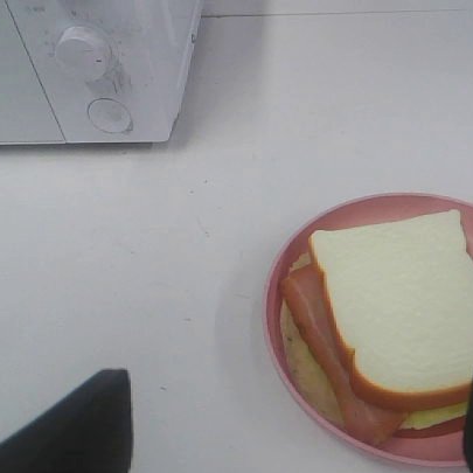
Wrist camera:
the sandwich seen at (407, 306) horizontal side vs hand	right
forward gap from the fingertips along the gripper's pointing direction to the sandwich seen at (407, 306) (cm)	22.5
